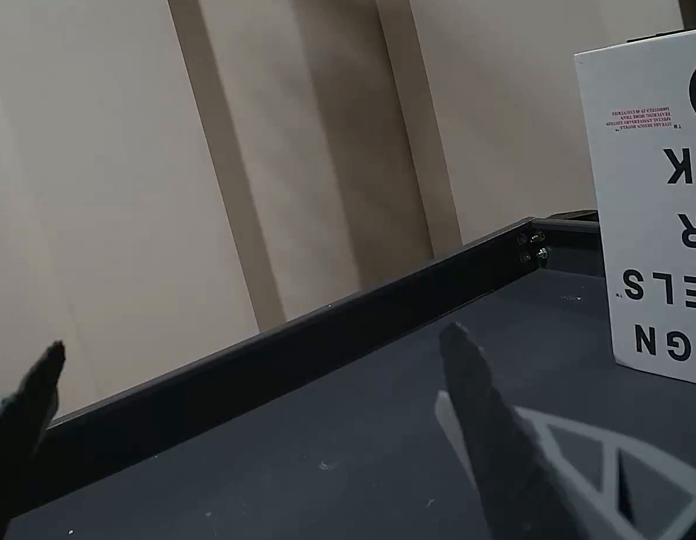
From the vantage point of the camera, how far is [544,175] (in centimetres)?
218.6

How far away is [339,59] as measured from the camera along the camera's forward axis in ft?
6.318

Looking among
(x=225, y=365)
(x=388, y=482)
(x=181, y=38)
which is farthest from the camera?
(x=181, y=38)

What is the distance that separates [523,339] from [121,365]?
1285 mm

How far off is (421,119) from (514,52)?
43.9 centimetres

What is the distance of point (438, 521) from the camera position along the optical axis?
316mm

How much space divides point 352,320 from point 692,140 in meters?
0.294

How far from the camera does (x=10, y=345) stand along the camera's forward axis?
1519 millimetres

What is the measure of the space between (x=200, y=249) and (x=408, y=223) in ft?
2.848

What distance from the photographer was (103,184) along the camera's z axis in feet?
4.648

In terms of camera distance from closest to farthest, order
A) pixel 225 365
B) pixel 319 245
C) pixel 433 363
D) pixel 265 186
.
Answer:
pixel 225 365
pixel 433 363
pixel 265 186
pixel 319 245

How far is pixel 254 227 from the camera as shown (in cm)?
185.4

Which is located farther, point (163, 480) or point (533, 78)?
point (533, 78)

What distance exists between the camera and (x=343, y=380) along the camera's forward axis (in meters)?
0.487

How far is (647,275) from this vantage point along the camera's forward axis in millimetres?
381

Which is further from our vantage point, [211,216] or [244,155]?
[244,155]

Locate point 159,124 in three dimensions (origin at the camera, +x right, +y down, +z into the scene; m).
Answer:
(-0.503, -0.395, 1.470)

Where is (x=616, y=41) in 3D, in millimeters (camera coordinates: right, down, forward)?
(1266, -1043, 2625)

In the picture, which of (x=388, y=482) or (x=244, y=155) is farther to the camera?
(x=244, y=155)

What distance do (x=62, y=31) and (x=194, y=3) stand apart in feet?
1.582

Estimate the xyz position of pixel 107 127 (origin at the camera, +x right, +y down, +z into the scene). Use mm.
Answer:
(-624, -374, 1403)

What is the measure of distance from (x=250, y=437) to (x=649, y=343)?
0.290 metres

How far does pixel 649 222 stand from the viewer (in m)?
0.366
